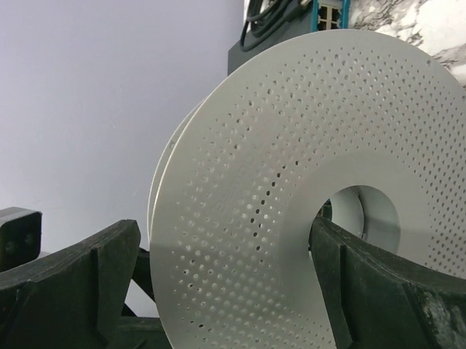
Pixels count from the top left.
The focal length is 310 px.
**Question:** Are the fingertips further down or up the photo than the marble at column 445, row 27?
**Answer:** down

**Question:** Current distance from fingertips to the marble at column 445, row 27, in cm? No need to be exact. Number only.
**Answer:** 21

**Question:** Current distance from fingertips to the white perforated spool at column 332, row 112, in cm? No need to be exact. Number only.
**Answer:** 7

